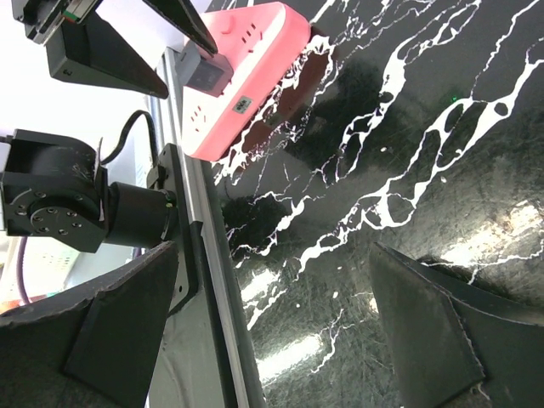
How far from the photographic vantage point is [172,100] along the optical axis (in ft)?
1.49

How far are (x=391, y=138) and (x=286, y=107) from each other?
0.338ft

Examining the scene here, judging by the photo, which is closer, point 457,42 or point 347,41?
point 457,42

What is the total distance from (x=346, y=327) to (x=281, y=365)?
0.186ft

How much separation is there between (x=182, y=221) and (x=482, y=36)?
0.28m

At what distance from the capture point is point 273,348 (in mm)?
217

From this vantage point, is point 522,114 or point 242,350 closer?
point 522,114

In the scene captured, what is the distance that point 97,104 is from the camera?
22.33 inches

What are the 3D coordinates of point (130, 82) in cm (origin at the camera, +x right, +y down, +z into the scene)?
(-10.7, -9.2, 24.3)

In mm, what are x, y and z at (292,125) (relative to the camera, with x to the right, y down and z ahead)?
(13, -61, 249)

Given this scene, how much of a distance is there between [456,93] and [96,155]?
29.5cm

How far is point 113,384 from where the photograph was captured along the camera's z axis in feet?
0.30

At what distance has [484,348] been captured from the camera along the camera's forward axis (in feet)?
0.22

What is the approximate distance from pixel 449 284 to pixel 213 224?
0.24 meters

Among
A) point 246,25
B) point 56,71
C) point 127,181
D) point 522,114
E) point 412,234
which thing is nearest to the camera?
point 522,114

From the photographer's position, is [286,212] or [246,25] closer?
[286,212]

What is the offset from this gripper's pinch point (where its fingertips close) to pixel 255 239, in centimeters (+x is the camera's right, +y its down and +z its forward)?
(-1.3, 0.5, 10.6)

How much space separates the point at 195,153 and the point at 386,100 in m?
0.17

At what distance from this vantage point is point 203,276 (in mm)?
298

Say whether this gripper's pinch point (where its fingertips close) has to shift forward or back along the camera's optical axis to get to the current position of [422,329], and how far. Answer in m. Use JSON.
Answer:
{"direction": "back", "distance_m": 0.053}

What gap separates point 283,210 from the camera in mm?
237

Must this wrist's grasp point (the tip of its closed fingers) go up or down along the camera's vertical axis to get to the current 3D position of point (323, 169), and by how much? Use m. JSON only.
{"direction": "up", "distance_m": 0.044}

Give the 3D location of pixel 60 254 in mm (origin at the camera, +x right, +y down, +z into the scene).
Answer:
(-409, 89, 629)

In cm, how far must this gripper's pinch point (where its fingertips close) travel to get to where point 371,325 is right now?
6.8

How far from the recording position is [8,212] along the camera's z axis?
253 millimetres

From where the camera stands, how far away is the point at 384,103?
0.626 feet

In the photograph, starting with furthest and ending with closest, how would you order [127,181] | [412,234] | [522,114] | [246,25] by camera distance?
[127,181] > [246,25] > [412,234] > [522,114]
